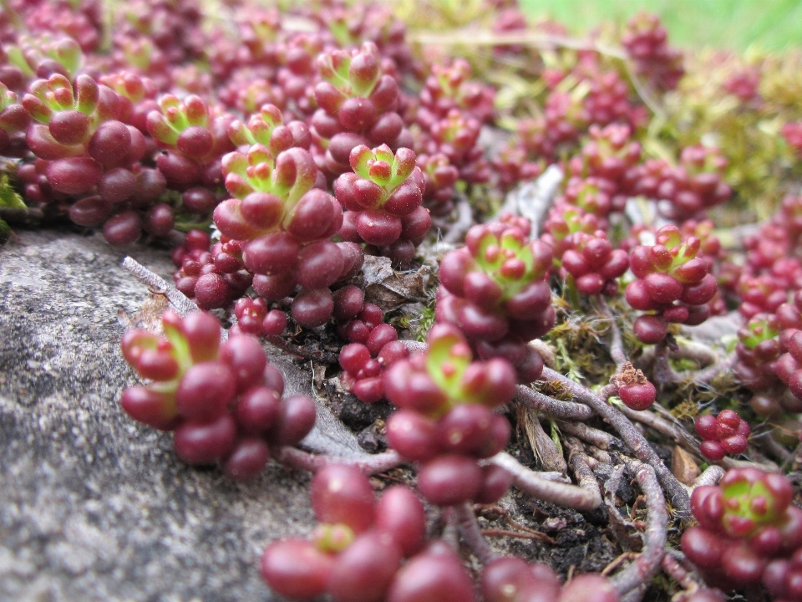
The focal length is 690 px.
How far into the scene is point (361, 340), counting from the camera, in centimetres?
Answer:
8.7
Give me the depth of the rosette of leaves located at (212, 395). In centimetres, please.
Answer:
6.7
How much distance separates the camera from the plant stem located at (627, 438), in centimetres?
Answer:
8.9
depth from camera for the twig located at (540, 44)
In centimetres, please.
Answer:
16.2
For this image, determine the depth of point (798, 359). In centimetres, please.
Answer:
8.8
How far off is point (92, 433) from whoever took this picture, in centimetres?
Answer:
7.4
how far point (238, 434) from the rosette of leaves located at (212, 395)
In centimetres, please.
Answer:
0.7
